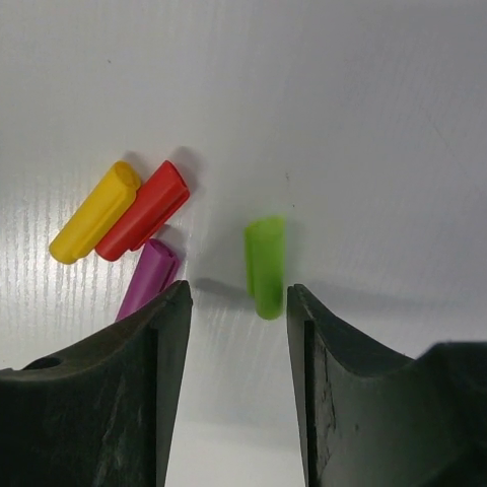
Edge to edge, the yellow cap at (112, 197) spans thirteen millimetres.
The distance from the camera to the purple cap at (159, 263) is one hundred forty-five millimetres.
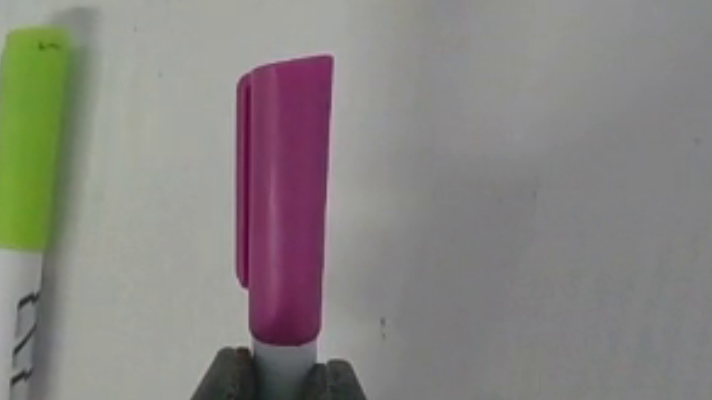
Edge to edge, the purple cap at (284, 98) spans thirteen millimetres.
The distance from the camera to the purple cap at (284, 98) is one hundred twenty-nine millimetres.
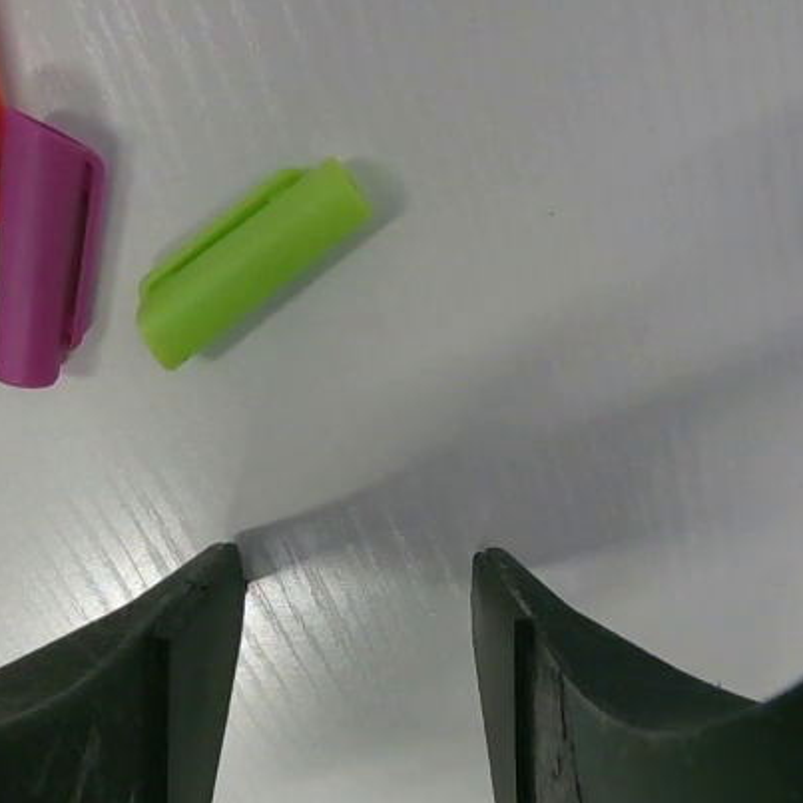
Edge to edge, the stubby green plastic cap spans fifteen millimetres.
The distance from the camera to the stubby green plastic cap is one hundred twenty-two millimetres.
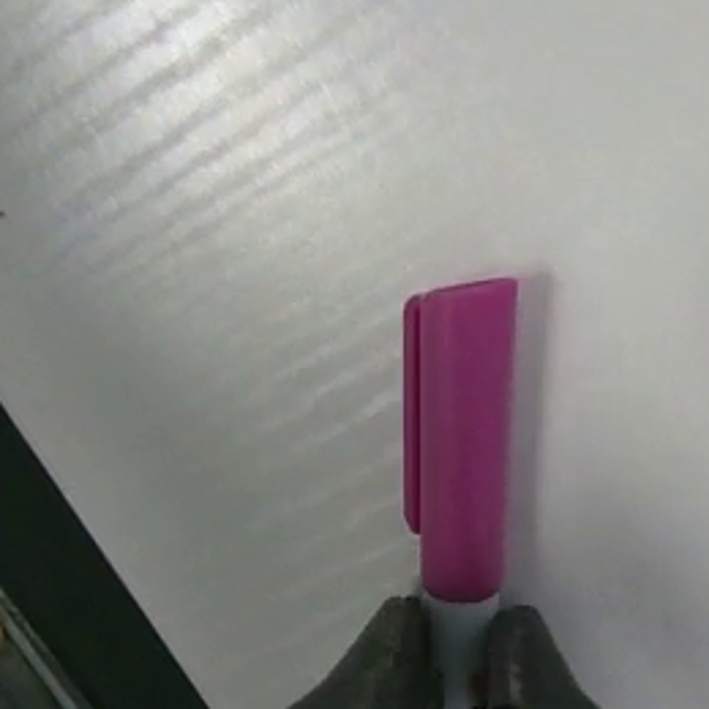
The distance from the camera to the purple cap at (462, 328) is one hundred twenty-six millimetres.
